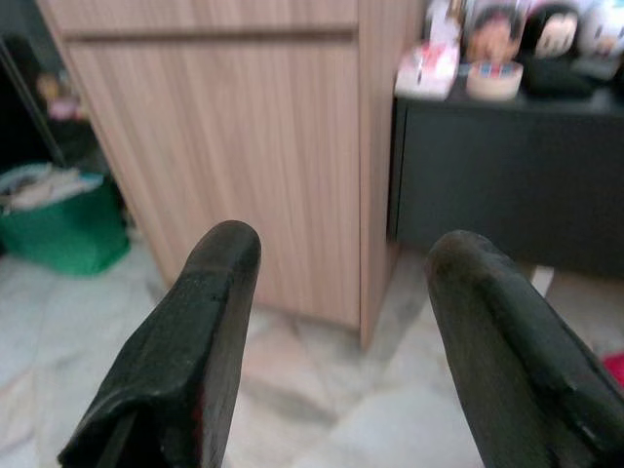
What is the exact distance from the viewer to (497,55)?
31.07 inches

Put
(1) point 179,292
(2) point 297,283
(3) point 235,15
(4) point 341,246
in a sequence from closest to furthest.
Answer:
(1) point 179,292 < (3) point 235,15 < (4) point 341,246 < (2) point 297,283

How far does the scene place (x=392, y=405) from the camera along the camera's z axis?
0.843 meters

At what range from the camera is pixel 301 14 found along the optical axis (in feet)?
1.719

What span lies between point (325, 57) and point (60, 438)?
0.919m

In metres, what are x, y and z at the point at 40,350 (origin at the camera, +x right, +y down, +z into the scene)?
(-0.706, 0.308, 1.006)

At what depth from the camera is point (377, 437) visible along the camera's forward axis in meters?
0.792

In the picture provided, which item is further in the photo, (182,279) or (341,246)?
(341,246)

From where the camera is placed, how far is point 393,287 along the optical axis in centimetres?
111.4

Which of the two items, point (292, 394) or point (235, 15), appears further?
point (292, 394)

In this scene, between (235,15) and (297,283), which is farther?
(297,283)

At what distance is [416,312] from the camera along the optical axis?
103.8 cm

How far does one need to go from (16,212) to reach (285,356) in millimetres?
839

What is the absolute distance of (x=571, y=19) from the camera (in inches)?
31.69

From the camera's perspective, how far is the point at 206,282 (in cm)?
7.1

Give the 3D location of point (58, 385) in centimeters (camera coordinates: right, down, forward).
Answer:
(-60.4, 36.5, 92.3)

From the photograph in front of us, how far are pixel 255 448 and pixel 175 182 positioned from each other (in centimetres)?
56.6

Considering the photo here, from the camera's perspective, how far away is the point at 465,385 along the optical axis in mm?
85

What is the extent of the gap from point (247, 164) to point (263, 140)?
6.6 cm

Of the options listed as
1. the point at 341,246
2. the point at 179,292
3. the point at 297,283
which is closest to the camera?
the point at 179,292

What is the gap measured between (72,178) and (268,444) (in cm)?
98.8

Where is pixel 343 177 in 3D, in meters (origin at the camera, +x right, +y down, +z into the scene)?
(0.048, -0.090, 0.663)

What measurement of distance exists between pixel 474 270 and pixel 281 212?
27.06 inches
